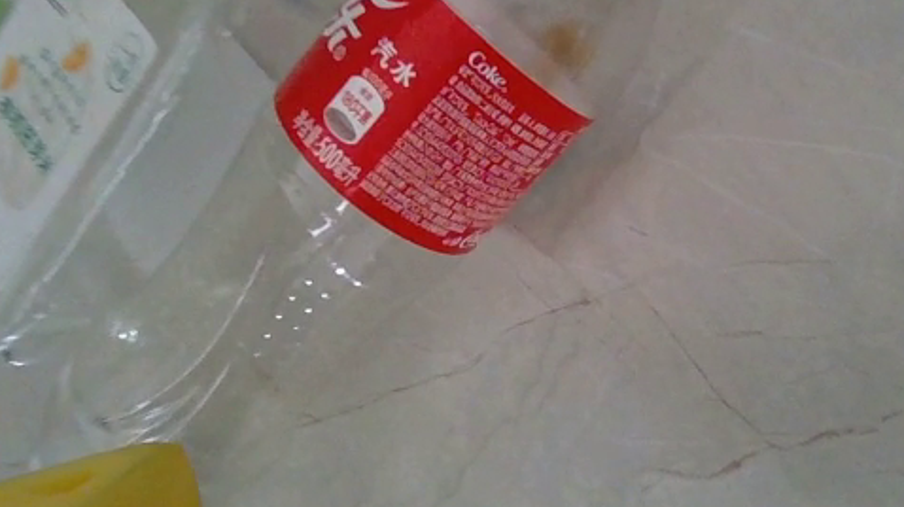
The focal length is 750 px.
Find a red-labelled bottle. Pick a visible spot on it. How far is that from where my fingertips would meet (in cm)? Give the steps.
Where the fingertips would meet: at (564, 477), depth ≈ 9.3 cm
Red-labelled bottle: at (439, 110), depth ≈ 15.2 cm
Ahead = object depth − fingertip depth = 15.2 − 9.3 = 5.9 cm
Right of the fingertips ≈ -2.5 cm
Down from the fingertips ≈ -5.3 cm
Distance = √(ahead² + right² + down²) = √(5.9² + (-2.5)² + (-5.3)²) = 8.3 cm
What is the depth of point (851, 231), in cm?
17.2
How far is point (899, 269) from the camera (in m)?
0.17
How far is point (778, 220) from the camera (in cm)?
17.8
